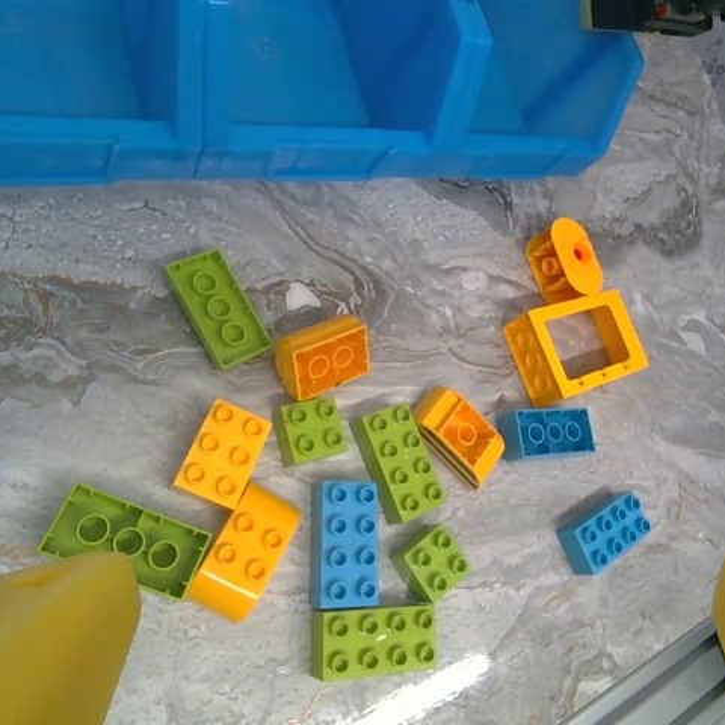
Q1. After a horizontal flip of the picture, would the green brick located at (165, 550) sit further to the left or right than the blue brick located at (343, 505)?
A1. right

Q2. Is a leftward move in the image the correct choice for getting from the blue brick located at (343, 505) to the orange brick located at (233, 577)?
A2. yes

Q3. Suppose the orange brick located at (233, 577) gets nudged to the left in the picture; would it end up more centred?
A3. no

